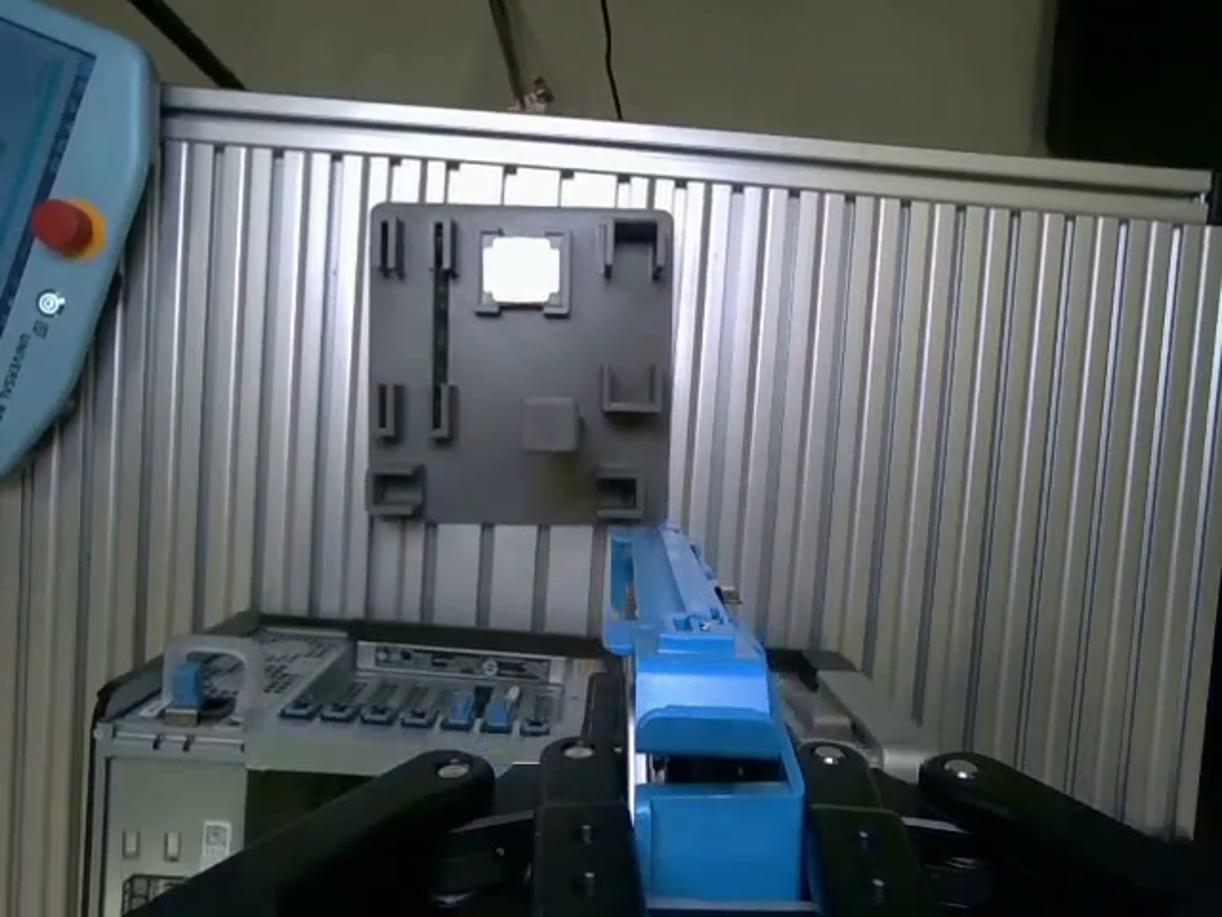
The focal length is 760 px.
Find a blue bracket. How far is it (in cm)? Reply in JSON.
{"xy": [715, 841], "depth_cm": 10.0}
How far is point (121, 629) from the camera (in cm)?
51.5
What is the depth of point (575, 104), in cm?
133.4
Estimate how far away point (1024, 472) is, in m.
0.542
